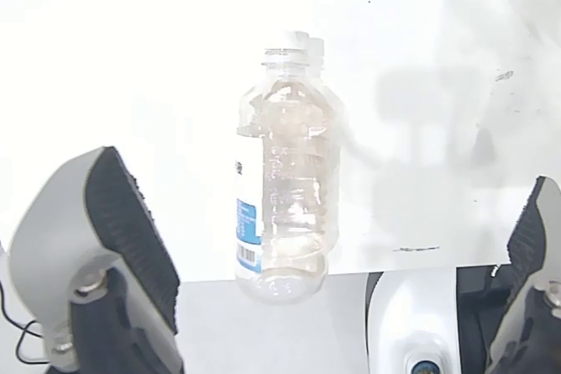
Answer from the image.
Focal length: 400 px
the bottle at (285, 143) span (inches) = 7.5
